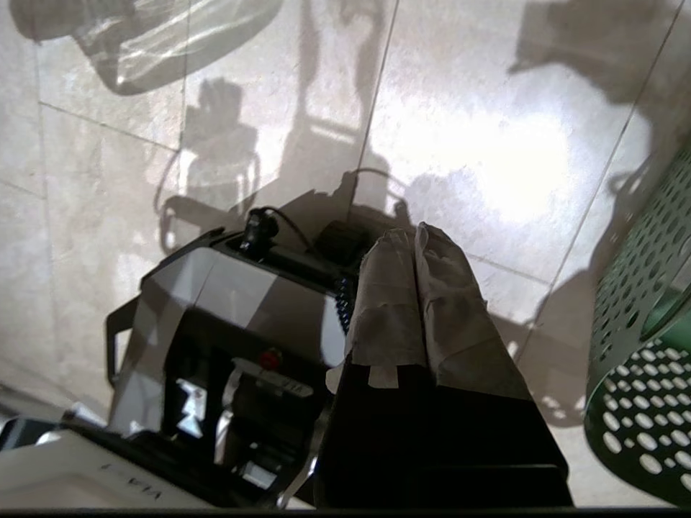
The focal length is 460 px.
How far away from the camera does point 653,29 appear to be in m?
0.546

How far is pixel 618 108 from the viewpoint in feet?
1.918

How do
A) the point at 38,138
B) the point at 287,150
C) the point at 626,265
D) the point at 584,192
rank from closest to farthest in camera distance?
1. the point at 626,265
2. the point at 584,192
3. the point at 287,150
4. the point at 38,138

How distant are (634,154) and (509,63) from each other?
206mm

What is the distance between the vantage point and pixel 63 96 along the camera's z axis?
3.124ft

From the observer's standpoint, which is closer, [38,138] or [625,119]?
[625,119]

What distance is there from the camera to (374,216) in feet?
2.508

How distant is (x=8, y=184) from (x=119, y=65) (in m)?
0.458

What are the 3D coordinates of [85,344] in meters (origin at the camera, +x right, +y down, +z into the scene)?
(-0.647, 0.212, 1.190)

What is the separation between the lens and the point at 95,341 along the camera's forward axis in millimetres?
1166

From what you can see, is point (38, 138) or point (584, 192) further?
point (38, 138)

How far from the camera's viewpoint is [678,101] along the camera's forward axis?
55.8 centimetres

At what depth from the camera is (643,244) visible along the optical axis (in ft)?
1.568

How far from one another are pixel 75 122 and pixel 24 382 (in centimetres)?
81.5

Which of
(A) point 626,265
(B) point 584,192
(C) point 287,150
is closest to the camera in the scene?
(A) point 626,265

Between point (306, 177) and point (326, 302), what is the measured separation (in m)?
0.316

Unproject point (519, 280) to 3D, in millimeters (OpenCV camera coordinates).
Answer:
(268, 33, 704)

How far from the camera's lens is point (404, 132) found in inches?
27.69

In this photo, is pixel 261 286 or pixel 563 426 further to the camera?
pixel 563 426

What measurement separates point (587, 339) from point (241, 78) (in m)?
0.694

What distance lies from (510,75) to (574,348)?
41.9 centimetres

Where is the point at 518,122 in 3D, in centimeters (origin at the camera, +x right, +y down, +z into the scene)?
(24.2, -19.1, 63.7)

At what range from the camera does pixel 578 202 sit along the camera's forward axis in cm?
63.8
